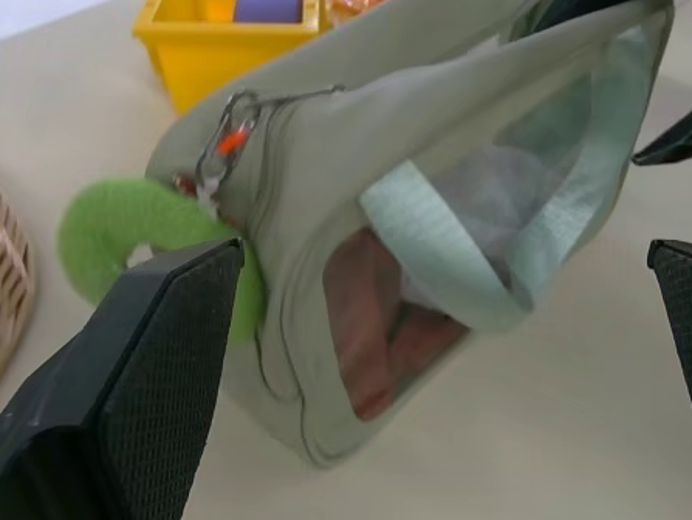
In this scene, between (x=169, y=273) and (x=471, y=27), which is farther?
(x=471, y=27)

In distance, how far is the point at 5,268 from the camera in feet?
1.046

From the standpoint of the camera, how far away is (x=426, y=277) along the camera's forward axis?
21.2 cm

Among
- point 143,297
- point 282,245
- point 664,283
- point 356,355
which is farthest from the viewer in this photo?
point 356,355

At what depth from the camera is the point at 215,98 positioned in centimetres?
21.2

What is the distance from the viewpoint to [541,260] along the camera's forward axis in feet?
0.870

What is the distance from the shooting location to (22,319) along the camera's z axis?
13.01 inches

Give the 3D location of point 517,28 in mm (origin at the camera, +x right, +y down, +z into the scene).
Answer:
(79, -107, 270)

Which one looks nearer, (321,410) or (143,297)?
(143,297)

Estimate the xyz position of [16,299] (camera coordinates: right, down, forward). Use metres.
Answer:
(-0.169, 0.020, 0.327)

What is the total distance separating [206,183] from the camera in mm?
204

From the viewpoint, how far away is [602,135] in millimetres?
270

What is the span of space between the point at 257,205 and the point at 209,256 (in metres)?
0.113

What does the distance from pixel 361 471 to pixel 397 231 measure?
129 millimetres

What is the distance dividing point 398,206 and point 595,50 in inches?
4.56

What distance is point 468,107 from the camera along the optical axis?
0.680ft

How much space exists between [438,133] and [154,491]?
158 mm

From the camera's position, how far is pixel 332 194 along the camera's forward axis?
19.4 centimetres

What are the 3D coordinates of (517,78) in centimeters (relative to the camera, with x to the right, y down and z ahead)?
(6.3, -6.7, 21.5)

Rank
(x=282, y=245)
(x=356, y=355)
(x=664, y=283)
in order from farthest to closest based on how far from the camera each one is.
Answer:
(x=356, y=355), (x=282, y=245), (x=664, y=283)

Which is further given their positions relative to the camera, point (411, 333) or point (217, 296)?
point (411, 333)

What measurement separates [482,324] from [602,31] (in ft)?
0.409

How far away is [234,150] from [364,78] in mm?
65
